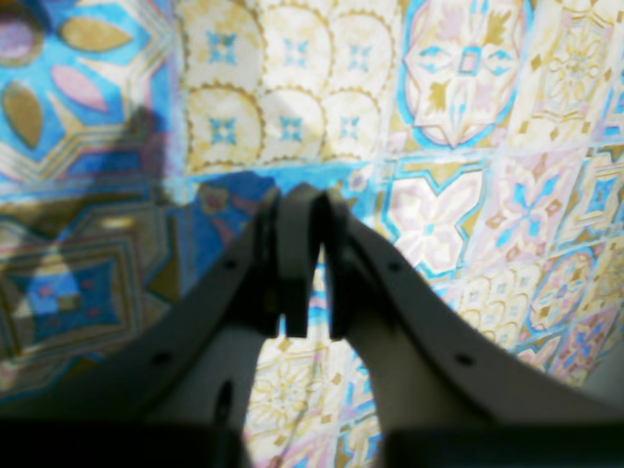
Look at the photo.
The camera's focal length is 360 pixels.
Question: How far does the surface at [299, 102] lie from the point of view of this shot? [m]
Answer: 0.146

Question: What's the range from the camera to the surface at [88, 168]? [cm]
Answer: 12.1

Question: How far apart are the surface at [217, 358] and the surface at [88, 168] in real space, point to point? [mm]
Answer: 92

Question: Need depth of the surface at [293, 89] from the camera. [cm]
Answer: 14.3

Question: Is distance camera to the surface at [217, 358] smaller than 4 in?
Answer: Yes

